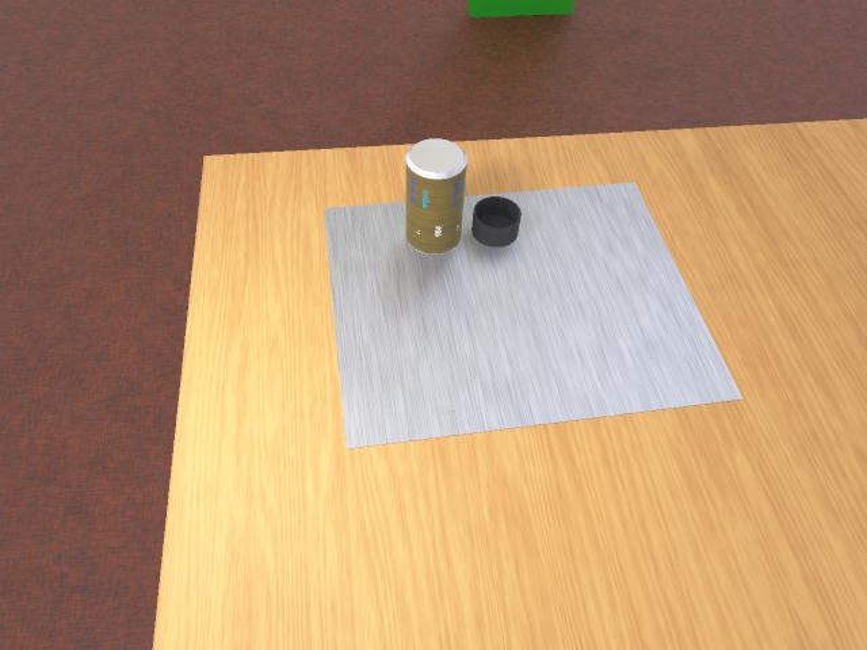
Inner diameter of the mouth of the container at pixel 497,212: 0.05 m
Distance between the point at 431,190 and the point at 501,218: 0.15 m
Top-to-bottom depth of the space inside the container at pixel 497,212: 0.03 m
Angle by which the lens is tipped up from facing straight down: 38 degrees
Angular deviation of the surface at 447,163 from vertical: 89 degrees
